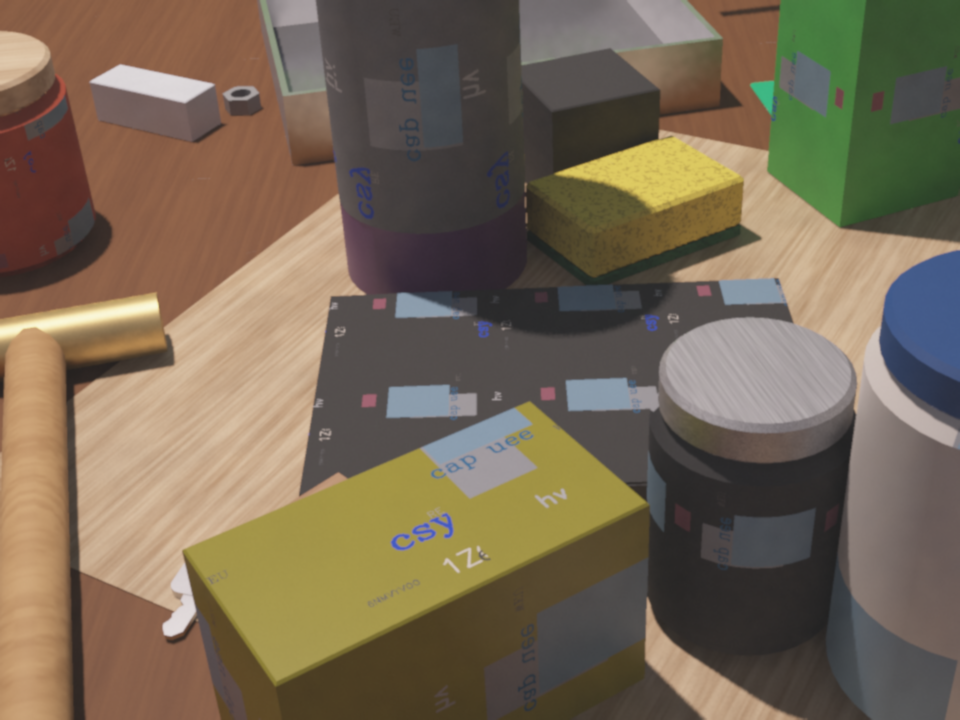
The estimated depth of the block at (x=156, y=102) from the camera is 0.80 m.
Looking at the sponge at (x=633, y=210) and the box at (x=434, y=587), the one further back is the sponge.
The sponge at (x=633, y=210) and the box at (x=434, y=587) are 0.30 m apart.
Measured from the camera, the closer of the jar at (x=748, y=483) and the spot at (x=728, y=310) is the jar at (x=748, y=483).
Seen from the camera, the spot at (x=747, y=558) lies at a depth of 0.43 m.
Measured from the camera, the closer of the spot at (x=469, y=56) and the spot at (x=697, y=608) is the spot at (x=697, y=608).
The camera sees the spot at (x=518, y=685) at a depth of 0.42 m.
